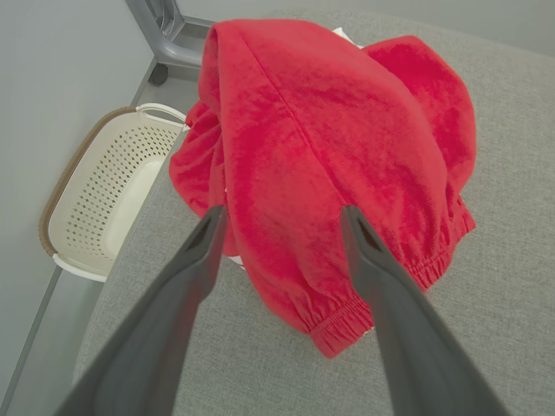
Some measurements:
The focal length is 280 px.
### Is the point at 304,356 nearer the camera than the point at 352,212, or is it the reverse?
the point at 352,212

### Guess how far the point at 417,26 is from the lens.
approx. 12.3 in

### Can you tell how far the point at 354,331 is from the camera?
approx. 5.9 in

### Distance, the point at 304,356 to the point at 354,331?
approx. 2.8 in

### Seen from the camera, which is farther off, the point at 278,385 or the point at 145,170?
the point at 145,170

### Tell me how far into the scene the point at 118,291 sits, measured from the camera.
approx. 9.4 in

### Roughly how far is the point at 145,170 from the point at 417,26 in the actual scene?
approx. 21.8 in

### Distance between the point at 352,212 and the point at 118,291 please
approx. 8.9 in

